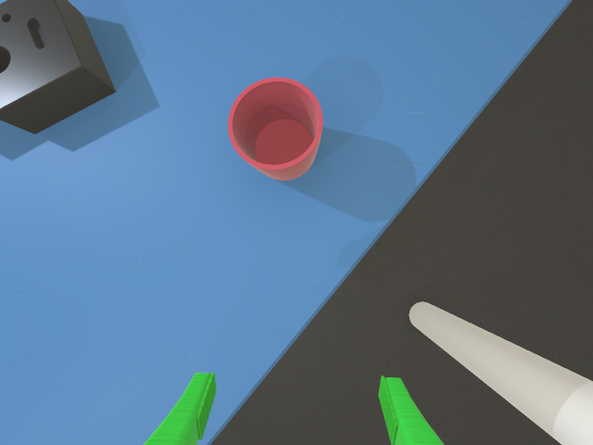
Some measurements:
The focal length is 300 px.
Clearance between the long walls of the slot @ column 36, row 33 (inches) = 0.3
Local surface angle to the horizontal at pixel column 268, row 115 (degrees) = 83
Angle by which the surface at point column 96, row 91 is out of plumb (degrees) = 0
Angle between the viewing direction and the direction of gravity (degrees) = 8
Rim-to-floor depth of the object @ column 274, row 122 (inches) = 1.3
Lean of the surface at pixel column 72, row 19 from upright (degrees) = 0
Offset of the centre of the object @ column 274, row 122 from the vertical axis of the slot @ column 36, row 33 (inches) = 6.1
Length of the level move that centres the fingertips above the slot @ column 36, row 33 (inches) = 9.2
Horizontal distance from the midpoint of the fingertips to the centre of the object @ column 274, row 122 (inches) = 4.4
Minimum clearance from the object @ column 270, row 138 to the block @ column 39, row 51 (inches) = 3.8
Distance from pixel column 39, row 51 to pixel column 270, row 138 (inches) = 5.6
